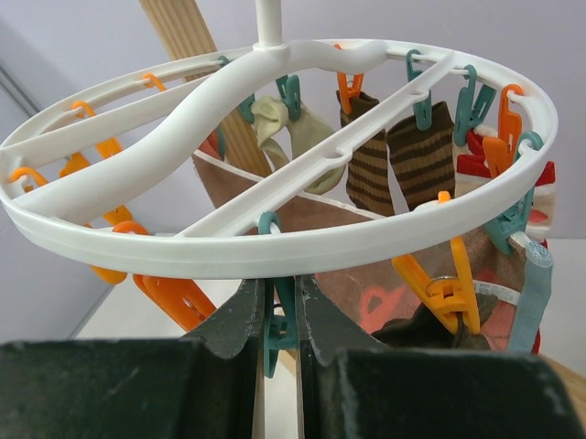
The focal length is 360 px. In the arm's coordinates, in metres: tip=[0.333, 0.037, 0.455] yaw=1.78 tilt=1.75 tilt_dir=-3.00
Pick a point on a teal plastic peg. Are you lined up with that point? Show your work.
Teal plastic peg: at (275, 338)
Going straight down, the gripper lands at: (283, 271)
Offset right in the image ≈ -0.005 m
Offset up in the image ≈ -0.029 m
Image right, in the arm's axes = (cos(yaw), sin(yaw)) = (cos(1.78), sin(1.78)) = (-0.208, 0.978)
Image up, in the arm's axes = (-sin(yaw), cos(yaw)) = (-0.978, -0.208)
Move = offset right × image right + offset up × image up = -0.005 × (-0.208, 0.978) + (-0.029) × (-0.978, -0.208) = (0.029, 0.001) m
Target = tip + move = (0.333, 0.037) + (0.029, 0.001) = (0.362, 0.038) m
Distance to move = √(0.029² + 0.001²) = 0.029 m
Lined up (within 0.02 m)? 0.029 ≥ 0.02, so no
